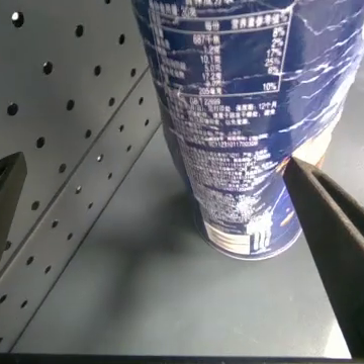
- Taking the surface at (347, 18) as the reference, how far behind it is the surface at (83, 147) in depth? Reply in plain English.
- Seen from the camera, the surface at (83, 147) lies further off than the surface at (347, 18) by about 0.093m.
- Range to the can at (240, 121)? Reply in plain English.
- The distance between the camera and the can at (240, 121) comes out to 0.108m.
- distance the can at (240, 121) and the surface at (347, 18)
Reply in plain English.
- The estimated distance from the surface at (347, 18) to the can at (240, 121) is 0.036m.
